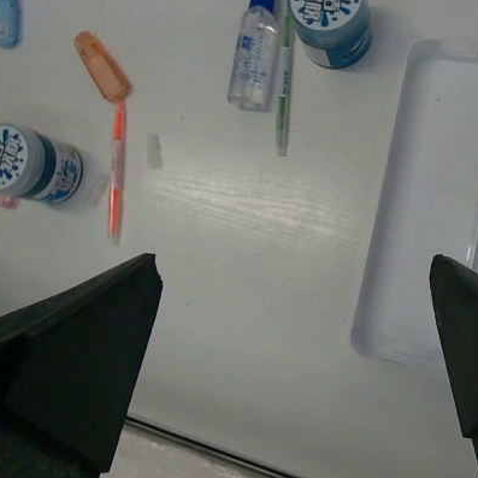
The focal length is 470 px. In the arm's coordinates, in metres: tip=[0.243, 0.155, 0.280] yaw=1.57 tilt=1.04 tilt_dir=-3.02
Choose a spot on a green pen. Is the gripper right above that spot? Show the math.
Green pen: at (285, 53)
Going straight down, the gripper lands at: (372, 275)
Offset right in the image: about -0.077 m
Offset up in the image: about 0.207 m
Image right, in the arm's axes = (cos(yaw), sin(yaw)) = (cos(1.57), sin(1.57)) = (0.001, 1.000)
Image up, in the arm's axes = (-sin(yaw), cos(yaw)) = (-1.000, 0.001)
Move = offset right * image right + offset up * image up = -0.077 * (0.001, 1.000) + 0.207 * (-1.000, 0.001) = (-0.207, -0.077) m
Goal = tip + move = (0.243, 0.155) + (-0.207, -0.077) = (0.036, 0.078) m
Length of the move = sqrt((-0.207)^2 + (-0.077)^2) = 0.221 m
Lined up (within 0.02 m)? 0.221 >= 0.02, so no
